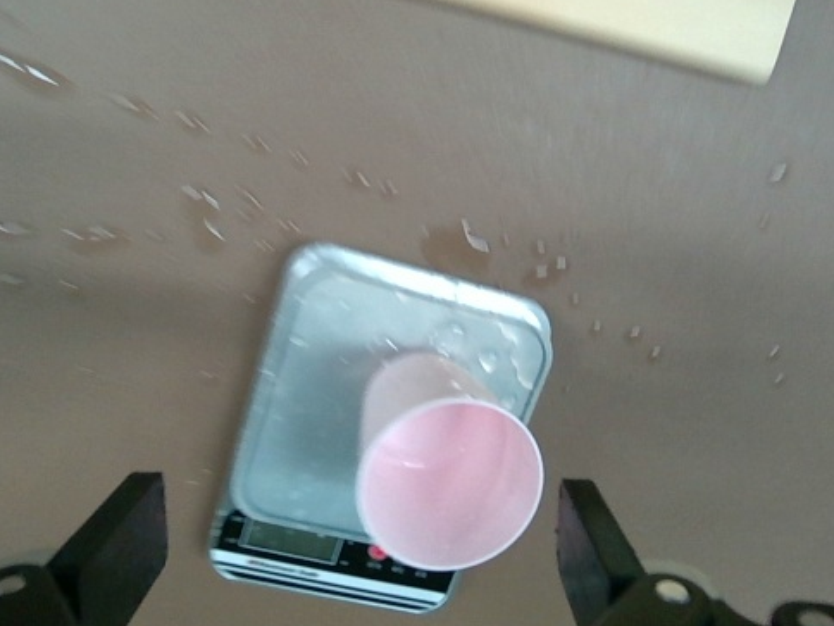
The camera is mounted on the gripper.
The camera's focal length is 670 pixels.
To point right at the scale at (352,311), I need to shift 1.6 cm left and 2.3 cm up.
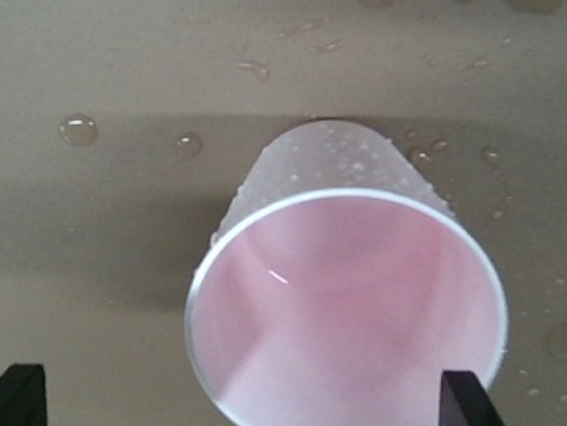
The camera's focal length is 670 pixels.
To point right at the pink cup at (278,345), I need to shift 0.8 cm right and 0.1 cm up.
